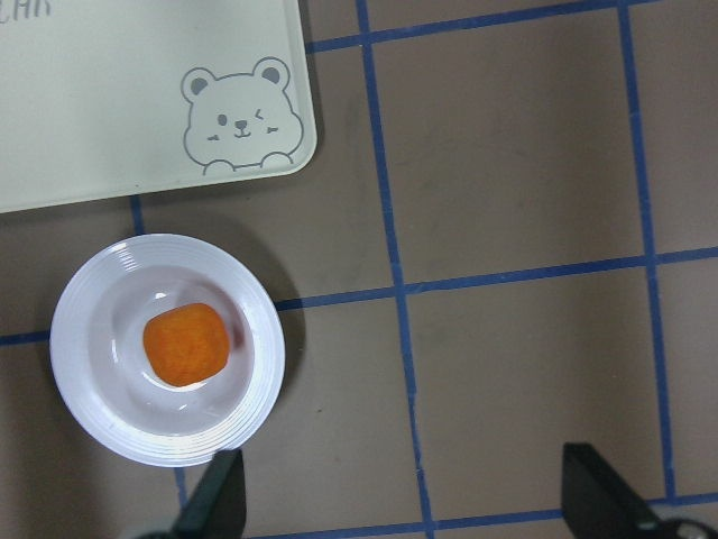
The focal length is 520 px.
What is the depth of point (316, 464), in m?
0.52
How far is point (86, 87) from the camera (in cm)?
49.9
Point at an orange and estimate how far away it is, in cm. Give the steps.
Location: (185, 339)
Endpoints: (175, 309), (199, 381)
Size in pixels = sqrt((199 - 175)**2 + (381 - 309)**2) = 76 px
Actual size ~ 6.5 cm
Distance = focal length * actual size / size in pixels = 520 * 6.5 / 76 = 44.5 cm
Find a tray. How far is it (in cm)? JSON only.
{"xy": [132, 96], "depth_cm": 49.7}
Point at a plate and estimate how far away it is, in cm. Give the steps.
Location: (158, 423)
Endpoints: (51, 350), (283, 350)
Size in pixels = 283 - 51 = 232 px
Actual size ~ 22.1 cm
Distance = focal length * actual size / size in pixels = 520 * 22.1 / 232 = 49.5 cm
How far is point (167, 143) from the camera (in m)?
0.50
